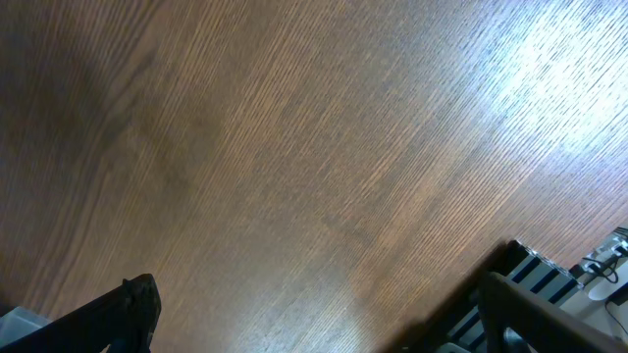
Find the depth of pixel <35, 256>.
29.9 centimeters.
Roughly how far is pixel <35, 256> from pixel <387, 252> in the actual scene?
32.8 centimeters.
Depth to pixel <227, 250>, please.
28.6 centimeters.
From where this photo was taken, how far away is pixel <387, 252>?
27.9 centimeters.
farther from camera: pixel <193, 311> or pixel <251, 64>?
Pixel <193, 311>.
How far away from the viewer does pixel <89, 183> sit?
26.8 centimeters.
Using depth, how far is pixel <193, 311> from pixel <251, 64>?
24.3 centimeters.
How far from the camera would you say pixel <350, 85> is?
23.0 centimeters.
